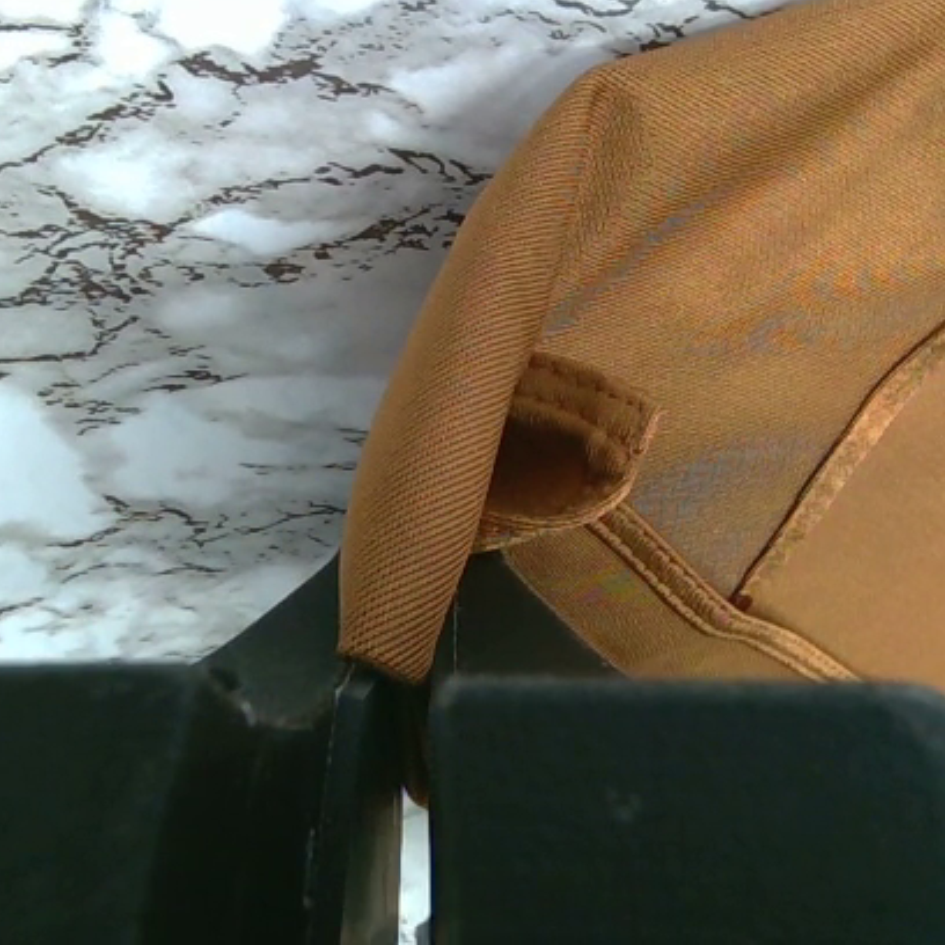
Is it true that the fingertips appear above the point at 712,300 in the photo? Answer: no
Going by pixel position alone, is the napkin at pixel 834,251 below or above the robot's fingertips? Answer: above
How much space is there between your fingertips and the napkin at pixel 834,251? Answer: around 8.0cm
